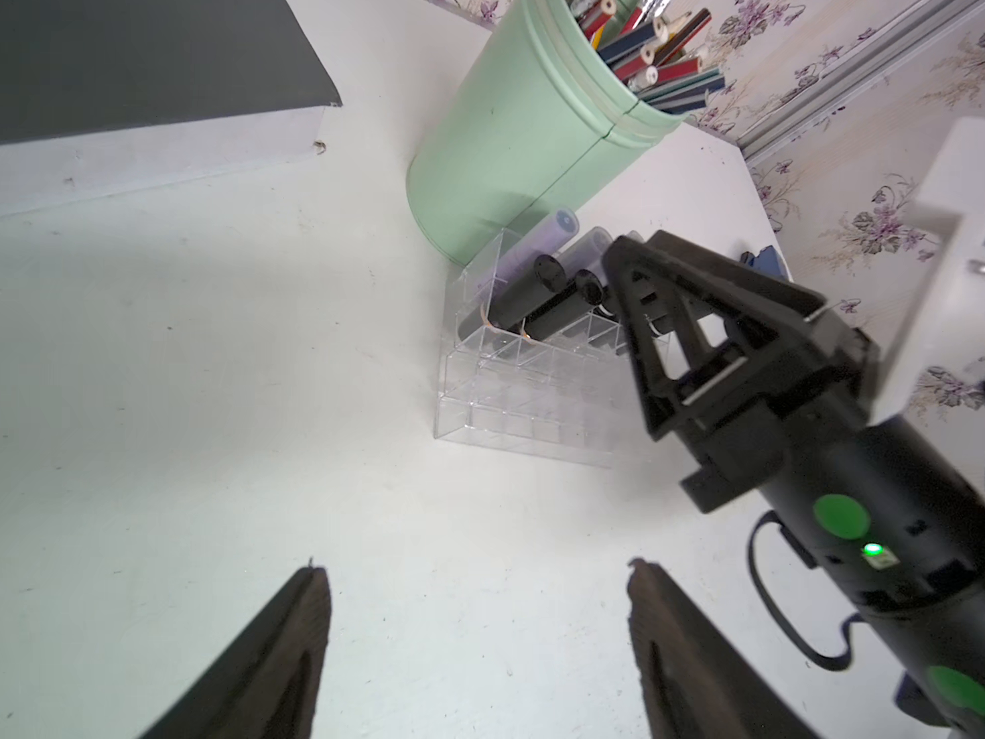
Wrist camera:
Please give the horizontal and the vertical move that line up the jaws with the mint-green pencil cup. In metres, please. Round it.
Right 0.03 m, up 0.07 m
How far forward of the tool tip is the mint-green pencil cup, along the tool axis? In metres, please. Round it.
0.17 m
